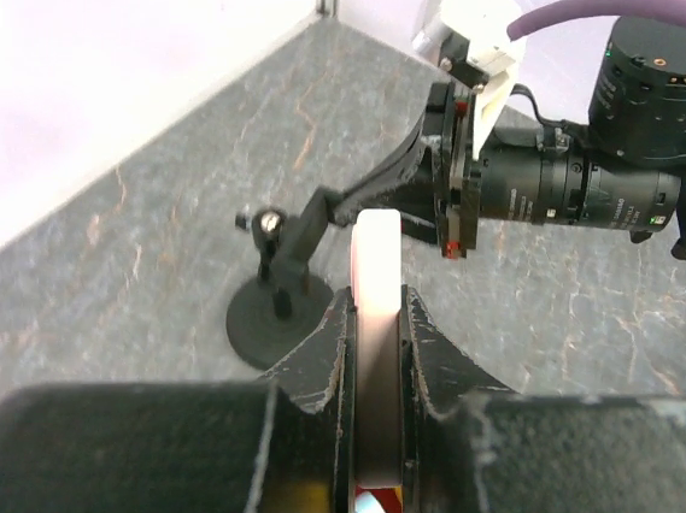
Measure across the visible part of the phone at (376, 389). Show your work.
Real size ≈ 6.8 cm
Edges: (376, 210), (376, 487)
Size in the image = 487 − 210 = 277 px
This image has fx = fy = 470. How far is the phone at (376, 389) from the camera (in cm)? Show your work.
Distance from the camera = focal length × real size / size in the image = 470 × 6.8 / 277 = 11.5 cm
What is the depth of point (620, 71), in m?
0.212
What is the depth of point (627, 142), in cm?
23.1
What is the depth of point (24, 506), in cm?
3.0
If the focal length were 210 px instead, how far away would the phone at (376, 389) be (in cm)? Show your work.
Distance from the camera = focal length × real size / size in the image = 210 × 6.8 / 277 = 5.2 cm
